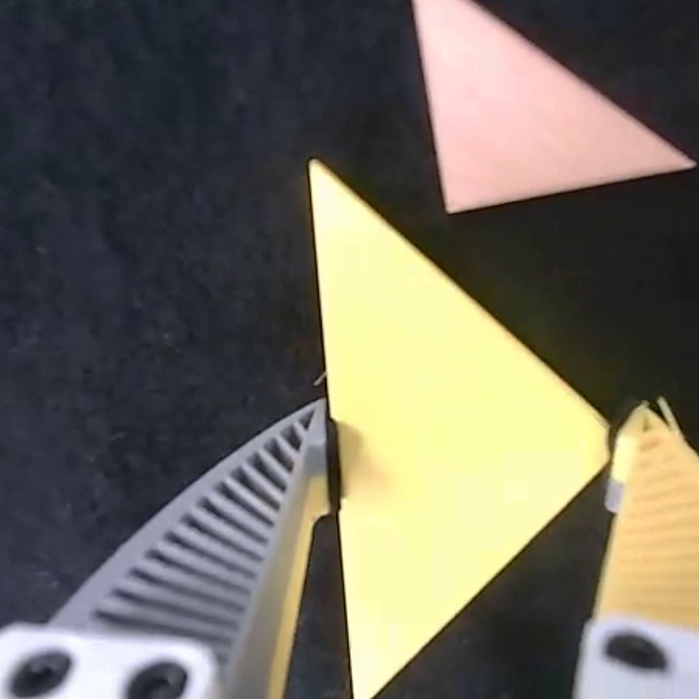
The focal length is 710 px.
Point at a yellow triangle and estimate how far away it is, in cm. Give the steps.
Position in the image: (469, 442)
Opposite edges: (339, 430), (593, 409)
Apparent span = √((593 − 339)² + (430 − 409)²) = 255 px
Actual span ≈ 3.9 cm
Distance from the camera = focal length × actual span / apparent span = 710 × 3.9 / 255 = 10.9 cm
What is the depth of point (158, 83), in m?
0.10
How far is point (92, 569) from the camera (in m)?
0.13
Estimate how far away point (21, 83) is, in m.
0.11
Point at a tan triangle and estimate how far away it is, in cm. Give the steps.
Position in the image: (520, 129)
Opposite edges: (447, 205), (553, 59)
Apparent span = √((553 − 447)² + (205 − 59)²) = 180 px
Actual span ≈ 2.5 cm
Distance from the camera = focal length × actual span / apparent span = 710 × 2.5 / 180 = 9.9 cm
